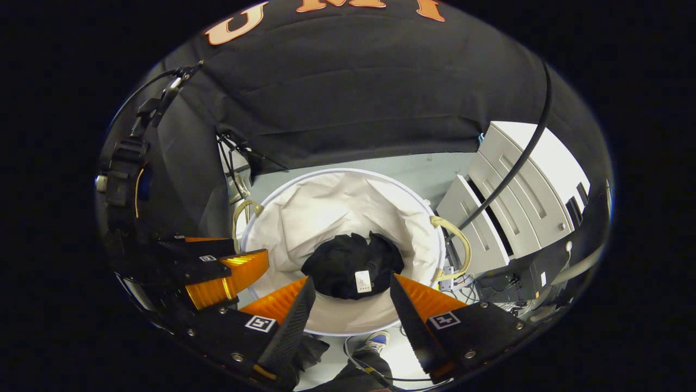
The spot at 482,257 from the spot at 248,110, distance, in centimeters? Around 132.5 cm, point to point.
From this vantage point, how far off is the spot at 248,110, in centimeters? About 66.8 cm from the camera.
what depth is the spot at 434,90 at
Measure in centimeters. About 69.1 cm from the camera.
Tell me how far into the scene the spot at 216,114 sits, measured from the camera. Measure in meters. Looks like 0.594 m.
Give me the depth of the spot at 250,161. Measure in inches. Its depth is about 38.2 in.
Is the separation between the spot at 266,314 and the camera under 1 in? no
